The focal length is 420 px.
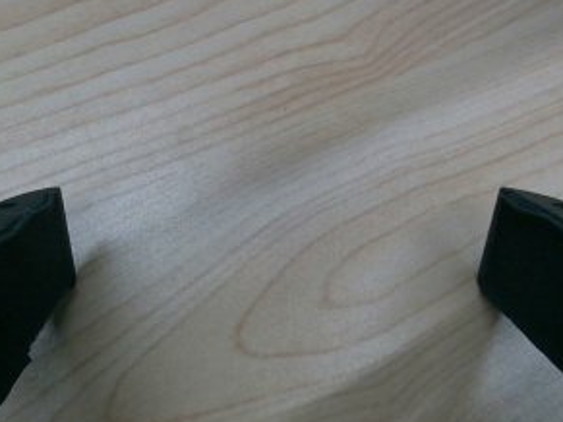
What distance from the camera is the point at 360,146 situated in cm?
11.6

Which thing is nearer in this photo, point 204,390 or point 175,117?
point 204,390

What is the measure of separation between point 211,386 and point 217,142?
2.40 inches

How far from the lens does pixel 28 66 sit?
0.382 ft

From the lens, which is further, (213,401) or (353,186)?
(353,186)

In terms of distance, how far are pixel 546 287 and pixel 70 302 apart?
0.096 meters

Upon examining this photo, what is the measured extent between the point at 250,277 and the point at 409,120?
6.4 cm

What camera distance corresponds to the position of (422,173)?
115mm

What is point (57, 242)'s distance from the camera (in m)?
0.075

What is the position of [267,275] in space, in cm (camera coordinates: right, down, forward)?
(-0.3, 1.5, 10.0)

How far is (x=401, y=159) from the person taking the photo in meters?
0.116

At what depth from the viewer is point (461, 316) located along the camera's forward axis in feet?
0.331

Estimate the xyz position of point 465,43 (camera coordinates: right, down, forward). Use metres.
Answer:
(0.057, -0.052, 0.135)

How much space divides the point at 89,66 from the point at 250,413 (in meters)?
0.103

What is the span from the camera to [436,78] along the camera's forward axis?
128 millimetres

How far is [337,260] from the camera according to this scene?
10.3 centimetres

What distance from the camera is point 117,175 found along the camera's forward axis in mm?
106

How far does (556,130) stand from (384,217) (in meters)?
0.059

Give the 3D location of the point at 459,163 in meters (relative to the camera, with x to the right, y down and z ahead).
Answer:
(0.048, -0.013, 0.117)

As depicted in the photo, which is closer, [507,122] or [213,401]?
[213,401]

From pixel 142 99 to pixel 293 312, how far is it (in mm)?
71
